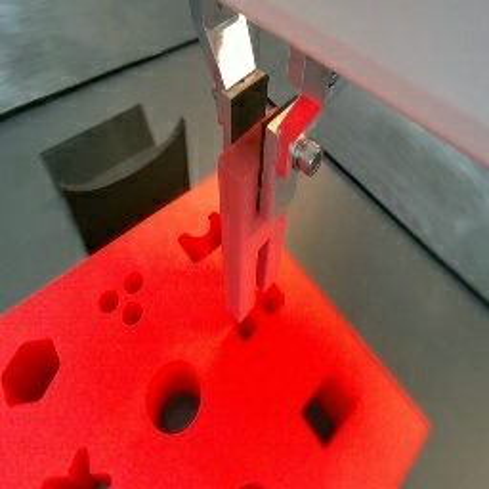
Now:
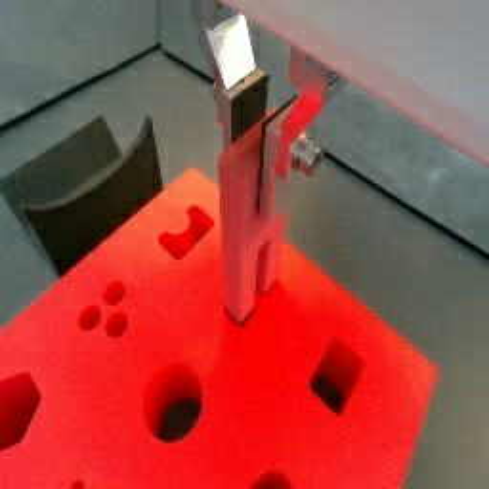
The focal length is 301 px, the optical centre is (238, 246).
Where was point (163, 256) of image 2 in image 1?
[181, 257]
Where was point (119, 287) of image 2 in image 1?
[138, 277]
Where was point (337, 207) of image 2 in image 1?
[356, 236]
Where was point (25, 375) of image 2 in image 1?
[49, 341]
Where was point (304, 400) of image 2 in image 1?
[294, 425]
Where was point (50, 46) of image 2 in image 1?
[101, 27]
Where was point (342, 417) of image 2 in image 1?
[328, 451]
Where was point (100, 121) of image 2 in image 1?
[138, 108]
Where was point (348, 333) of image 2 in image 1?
[346, 370]
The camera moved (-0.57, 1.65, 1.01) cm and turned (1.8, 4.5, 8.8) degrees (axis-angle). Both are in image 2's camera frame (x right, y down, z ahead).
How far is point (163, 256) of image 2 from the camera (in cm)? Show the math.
Same point in image 1: (181, 257)
Lens distortion: small
With the camera's turn undone = (181, 257) rotated by (-1.8, -4.5, -8.8) degrees = (159, 277)
Disparity in y = 277 - 256 = 21 px
Pixels from centre = 277 - 246 = 31 px
Depth = (focal length * move down - pixels from centre * move ahead) / disparity = (301 * 1.65 - 31 * 1.01) / 21 = (496.65 - 31.31) / 21 = 465.34 / 21 = 22.2 cm
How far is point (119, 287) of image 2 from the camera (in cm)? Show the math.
Same point in image 1: (138, 277)
Lens distortion: small, but non-square pixels can throw off triangulation
Depth ≈ 21.6 cm
